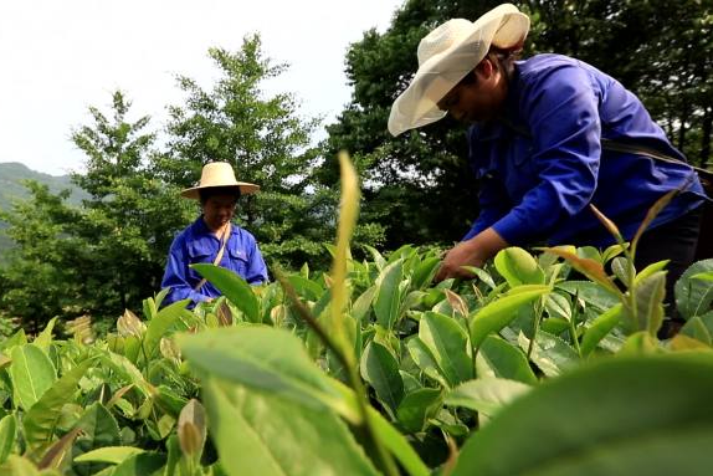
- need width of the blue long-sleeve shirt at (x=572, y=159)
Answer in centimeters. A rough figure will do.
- 54 cm.
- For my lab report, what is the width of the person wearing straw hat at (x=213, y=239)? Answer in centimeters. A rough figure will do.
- 42 cm.
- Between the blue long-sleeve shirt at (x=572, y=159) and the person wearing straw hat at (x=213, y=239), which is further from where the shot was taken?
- The person wearing straw hat.
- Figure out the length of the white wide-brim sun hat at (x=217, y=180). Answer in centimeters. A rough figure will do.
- 43 cm.
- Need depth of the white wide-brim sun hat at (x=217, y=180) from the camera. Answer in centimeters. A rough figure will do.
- 339 cm.
